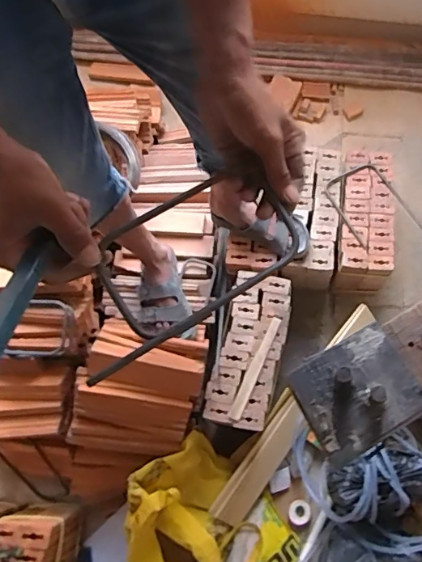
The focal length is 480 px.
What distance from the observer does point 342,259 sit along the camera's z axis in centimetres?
115.5

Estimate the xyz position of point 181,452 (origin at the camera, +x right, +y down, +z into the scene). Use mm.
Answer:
(-53, 373, 1157)

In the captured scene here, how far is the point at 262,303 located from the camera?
1155 mm

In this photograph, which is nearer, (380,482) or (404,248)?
(380,482)

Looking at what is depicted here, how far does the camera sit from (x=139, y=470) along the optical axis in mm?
1105

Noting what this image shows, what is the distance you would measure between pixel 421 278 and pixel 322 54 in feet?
2.774

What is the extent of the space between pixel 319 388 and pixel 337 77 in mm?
1446

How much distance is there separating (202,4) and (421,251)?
1.188 meters

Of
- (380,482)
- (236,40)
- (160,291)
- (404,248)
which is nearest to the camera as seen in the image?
(236,40)

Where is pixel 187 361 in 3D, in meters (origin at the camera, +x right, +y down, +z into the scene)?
(-0.040, 0.164, 1.083)

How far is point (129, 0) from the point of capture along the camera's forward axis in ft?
1.672

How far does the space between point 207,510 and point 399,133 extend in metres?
1.220

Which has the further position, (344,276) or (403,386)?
(344,276)

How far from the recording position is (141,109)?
1403 mm

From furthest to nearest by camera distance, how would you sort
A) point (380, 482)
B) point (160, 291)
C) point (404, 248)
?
point (404, 248) → point (160, 291) → point (380, 482)

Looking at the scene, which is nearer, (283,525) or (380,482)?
(380,482)

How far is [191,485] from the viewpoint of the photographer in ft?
3.828

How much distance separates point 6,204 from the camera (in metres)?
0.398

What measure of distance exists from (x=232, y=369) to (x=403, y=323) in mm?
748

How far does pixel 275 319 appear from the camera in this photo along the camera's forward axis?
1140 mm

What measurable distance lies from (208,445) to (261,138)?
95.0cm

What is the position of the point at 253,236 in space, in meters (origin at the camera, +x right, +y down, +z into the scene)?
(0.112, -0.116, 1.192)

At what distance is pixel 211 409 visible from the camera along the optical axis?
1.111 metres
